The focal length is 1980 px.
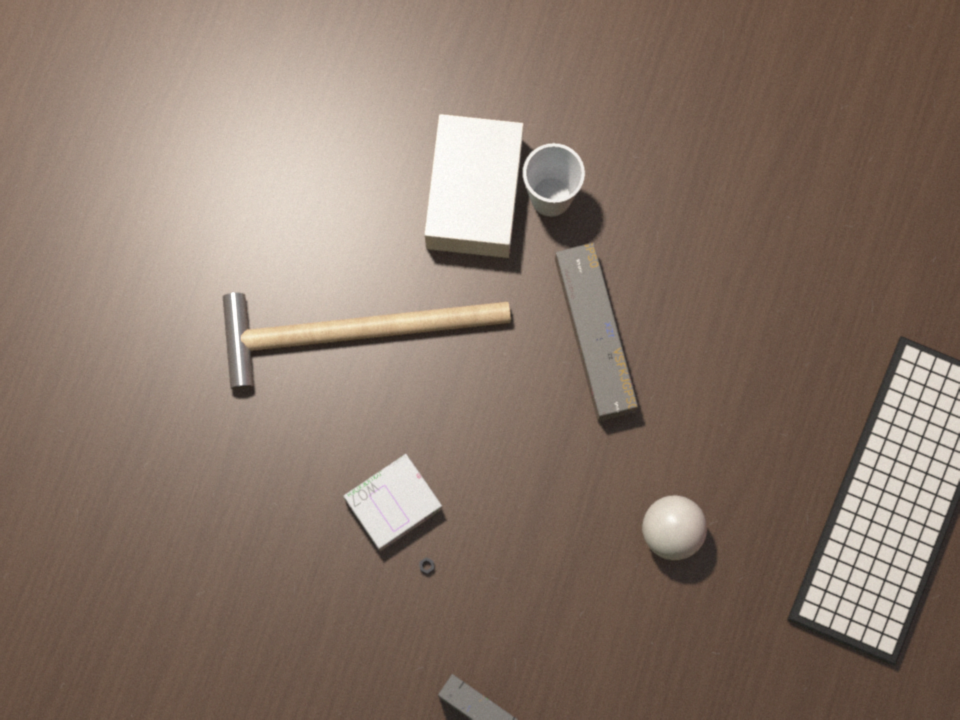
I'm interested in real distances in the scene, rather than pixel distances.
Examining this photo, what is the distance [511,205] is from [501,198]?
0.047ft

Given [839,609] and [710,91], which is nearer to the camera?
[839,609]

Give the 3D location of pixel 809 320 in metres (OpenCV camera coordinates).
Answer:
(0.386, -0.046, 2.317)

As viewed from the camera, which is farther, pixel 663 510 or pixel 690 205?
pixel 690 205

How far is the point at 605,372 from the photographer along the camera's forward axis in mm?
2266

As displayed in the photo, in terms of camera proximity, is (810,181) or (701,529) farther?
(810,181)

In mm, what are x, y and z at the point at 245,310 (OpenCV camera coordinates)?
(-273, -58, 2300)

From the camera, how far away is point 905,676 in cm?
223.1

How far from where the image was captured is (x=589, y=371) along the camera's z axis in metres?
2.27

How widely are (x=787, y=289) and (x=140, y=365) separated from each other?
0.76 meters

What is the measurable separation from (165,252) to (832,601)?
0.87 meters

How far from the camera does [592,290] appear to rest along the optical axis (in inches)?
90.01

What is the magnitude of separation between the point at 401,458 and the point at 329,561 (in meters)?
0.14

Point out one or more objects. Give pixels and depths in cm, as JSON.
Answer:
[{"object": "box", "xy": [473, 186], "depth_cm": 228.8}, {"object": "ball", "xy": [674, 527], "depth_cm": 219.4}]

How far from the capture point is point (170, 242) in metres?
2.34

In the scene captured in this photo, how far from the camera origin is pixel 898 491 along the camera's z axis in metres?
2.26

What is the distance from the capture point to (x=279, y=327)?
90.26 inches

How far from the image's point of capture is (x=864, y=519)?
2251 millimetres
